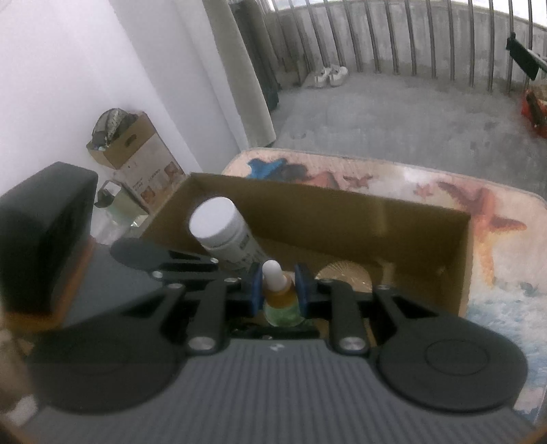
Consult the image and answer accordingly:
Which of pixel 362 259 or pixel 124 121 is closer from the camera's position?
pixel 362 259

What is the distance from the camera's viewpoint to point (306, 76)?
1.985m

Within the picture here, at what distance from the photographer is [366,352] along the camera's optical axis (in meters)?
0.055

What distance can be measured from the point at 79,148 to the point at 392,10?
89.61 inches

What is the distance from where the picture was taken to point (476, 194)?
0.296 m

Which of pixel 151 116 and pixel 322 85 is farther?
pixel 322 85

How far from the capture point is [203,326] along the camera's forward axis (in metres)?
0.063

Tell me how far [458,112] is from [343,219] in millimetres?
1457

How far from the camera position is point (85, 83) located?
1.039m

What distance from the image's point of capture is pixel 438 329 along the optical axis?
2.25 inches

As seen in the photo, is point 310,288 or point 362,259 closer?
point 310,288

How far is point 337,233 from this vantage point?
10.59 inches

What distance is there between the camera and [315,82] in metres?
1.820

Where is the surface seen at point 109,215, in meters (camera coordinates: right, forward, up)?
(-0.976, 1.226, -0.029)

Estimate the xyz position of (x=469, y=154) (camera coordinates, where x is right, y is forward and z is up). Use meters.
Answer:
(0.903, 0.946, 0.263)

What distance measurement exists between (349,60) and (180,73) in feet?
4.864

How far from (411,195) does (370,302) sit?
1.001 feet

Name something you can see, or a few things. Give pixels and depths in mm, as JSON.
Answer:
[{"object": "starfish-print cover", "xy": [492, 222], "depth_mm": 261}]
